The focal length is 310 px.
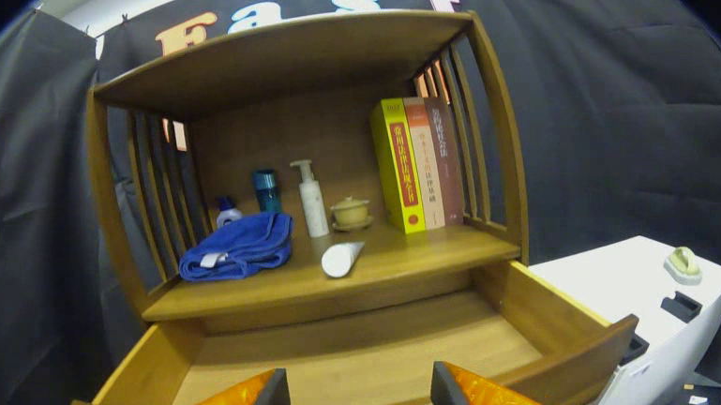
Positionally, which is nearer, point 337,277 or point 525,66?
point 337,277

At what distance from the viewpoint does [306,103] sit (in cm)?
68.2

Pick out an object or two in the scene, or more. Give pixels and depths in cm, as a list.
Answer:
- white tube (341, 258): 38.6 cm
- blue towel (239, 248): 45.9 cm
- countertop (425, 264): 37.8 cm
- pump bottle (311, 198): 65.6 cm
- small lidded cup (350, 212): 62.8 cm

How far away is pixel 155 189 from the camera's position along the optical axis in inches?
17.97

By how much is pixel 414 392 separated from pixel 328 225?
18.16 inches

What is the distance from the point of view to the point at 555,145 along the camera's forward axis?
1.088 metres

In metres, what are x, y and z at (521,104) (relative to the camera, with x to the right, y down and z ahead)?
(0.639, -0.482, 1.066)

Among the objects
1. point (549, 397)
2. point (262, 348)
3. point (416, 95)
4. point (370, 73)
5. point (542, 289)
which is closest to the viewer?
point (549, 397)

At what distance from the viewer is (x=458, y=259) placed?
0.377m

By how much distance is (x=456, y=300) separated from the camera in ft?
1.571

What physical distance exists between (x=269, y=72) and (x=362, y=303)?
502mm

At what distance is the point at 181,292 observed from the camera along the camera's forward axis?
1.344ft

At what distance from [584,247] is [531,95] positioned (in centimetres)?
75.8

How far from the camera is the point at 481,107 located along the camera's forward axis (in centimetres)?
95.0

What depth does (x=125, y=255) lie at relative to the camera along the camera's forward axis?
0.337 meters

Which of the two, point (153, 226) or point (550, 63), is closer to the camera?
point (153, 226)

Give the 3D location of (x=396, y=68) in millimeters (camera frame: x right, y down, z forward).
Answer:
(75, -335, 603)

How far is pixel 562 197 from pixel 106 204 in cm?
144.8
